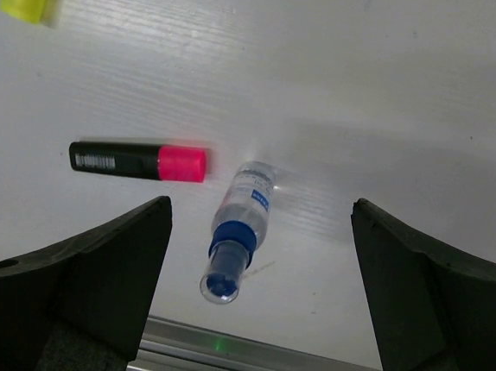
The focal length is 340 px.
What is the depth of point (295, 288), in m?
0.29
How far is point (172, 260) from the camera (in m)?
0.29
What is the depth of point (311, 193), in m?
0.27
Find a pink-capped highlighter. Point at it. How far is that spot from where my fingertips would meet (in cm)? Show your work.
Where the fingertips would meet: pixel (260, 205), depth ≈ 14.9 cm
Pink-capped highlighter: pixel (165, 163), depth ≈ 24.9 cm
Forward = object depth - fingertip depth = 24.9 - 14.9 = 10.0 cm
Right of the fingertips ≈ -7.4 cm
Down from the fingertips ≈ -1.8 cm
Distance = sqrt(forward^2 + right^2 + down^2) = sqrt(10.0^2 + (-7.4)^2 + (-1.8)^2) = 12.6 cm
